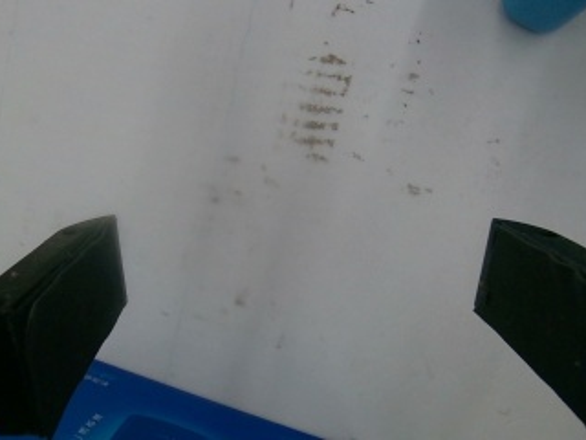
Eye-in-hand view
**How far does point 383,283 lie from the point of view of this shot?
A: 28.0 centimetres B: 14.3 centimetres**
A

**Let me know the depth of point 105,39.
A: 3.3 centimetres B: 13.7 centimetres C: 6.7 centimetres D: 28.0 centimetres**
D

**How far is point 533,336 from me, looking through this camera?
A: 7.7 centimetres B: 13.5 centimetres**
A

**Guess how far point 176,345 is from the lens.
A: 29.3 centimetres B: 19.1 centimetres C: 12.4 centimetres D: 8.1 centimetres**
A

